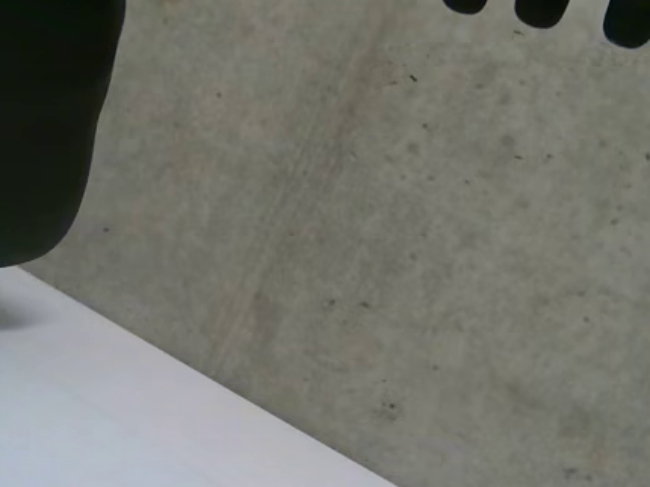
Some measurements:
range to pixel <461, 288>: 65.7 centimetres
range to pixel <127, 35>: 76.3 centimetres
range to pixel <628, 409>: 61.3 centimetres
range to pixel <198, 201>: 74.4 centimetres
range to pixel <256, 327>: 72.8 centimetres
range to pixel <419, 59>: 66.0 centimetres
